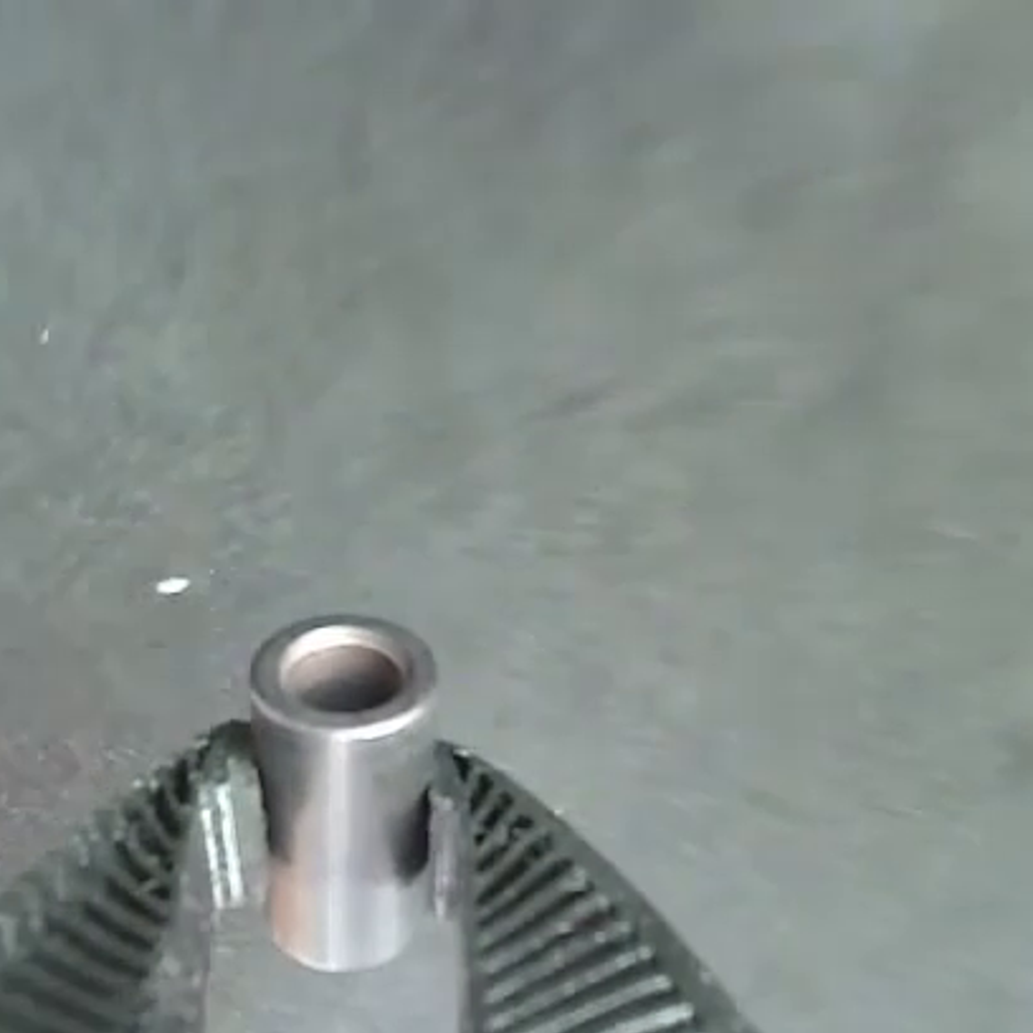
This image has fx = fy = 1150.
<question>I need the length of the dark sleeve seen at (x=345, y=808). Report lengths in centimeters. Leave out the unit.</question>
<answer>4.1</answer>
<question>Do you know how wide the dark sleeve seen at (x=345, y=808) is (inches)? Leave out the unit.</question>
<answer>0.7</answer>
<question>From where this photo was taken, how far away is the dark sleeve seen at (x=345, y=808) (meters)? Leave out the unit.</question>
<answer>0.118</answer>
